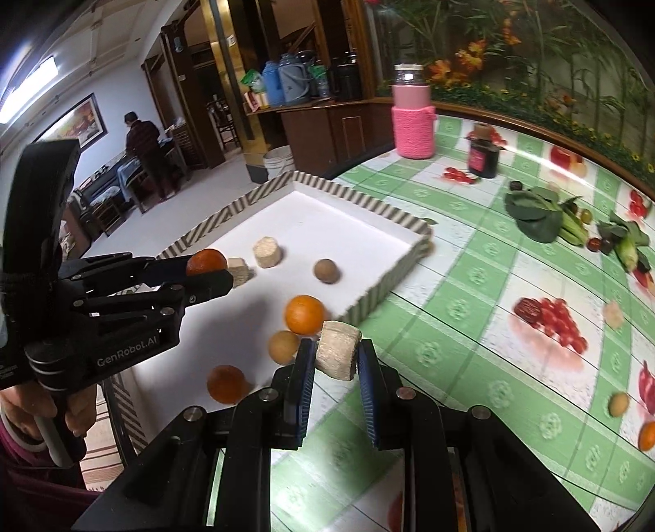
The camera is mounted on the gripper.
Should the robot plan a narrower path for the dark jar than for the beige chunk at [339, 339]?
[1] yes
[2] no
2
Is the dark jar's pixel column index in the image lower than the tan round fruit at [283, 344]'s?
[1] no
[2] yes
1
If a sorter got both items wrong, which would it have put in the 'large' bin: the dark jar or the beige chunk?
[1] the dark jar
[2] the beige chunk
2
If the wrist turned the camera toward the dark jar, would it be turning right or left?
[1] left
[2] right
2
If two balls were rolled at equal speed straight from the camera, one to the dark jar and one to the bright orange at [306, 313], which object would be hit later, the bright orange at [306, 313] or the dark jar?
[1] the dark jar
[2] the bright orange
1
